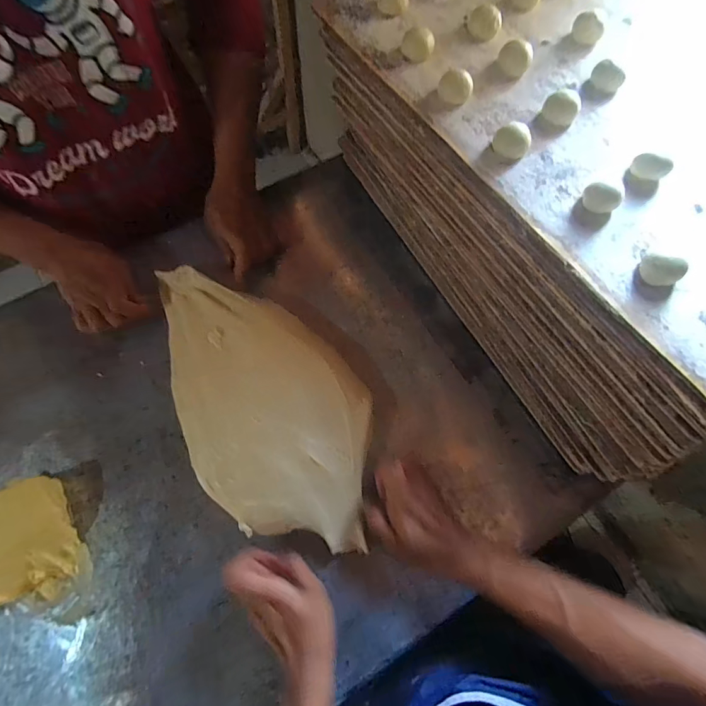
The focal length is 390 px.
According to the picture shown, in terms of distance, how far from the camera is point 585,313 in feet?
1.21

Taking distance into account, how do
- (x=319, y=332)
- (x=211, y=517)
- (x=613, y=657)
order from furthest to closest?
(x=319, y=332), (x=211, y=517), (x=613, y=657)

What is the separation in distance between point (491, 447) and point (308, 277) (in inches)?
13.56

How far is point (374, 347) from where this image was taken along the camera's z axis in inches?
21.23

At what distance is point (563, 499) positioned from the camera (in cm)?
48.5

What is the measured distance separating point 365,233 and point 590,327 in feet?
1.16

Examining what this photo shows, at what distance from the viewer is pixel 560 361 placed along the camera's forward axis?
428 mm

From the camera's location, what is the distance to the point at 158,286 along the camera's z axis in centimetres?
54.3

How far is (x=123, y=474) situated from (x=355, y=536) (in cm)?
28.7

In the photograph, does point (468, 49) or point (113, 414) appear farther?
point (113, 414)

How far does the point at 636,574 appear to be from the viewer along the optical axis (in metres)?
1.25

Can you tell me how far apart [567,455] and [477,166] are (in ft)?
1.17

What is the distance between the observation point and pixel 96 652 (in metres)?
0.41

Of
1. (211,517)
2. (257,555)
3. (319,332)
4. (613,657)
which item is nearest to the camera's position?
(613,657)

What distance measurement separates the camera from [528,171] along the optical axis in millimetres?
392

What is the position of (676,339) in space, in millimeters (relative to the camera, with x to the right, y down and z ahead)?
(274, -11, 332)

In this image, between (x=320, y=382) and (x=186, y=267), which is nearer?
(x=320, y=382)

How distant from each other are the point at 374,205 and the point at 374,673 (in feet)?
2.00

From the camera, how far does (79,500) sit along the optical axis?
0.46 metres

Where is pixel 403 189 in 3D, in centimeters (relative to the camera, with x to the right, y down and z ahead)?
(6.9, -22.6, 54.2)

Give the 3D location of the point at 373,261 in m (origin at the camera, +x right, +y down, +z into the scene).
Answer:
(0.031, -0.138, 0.591)

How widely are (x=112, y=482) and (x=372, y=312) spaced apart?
0.39m

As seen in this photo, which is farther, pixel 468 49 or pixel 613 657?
pixel 468 49
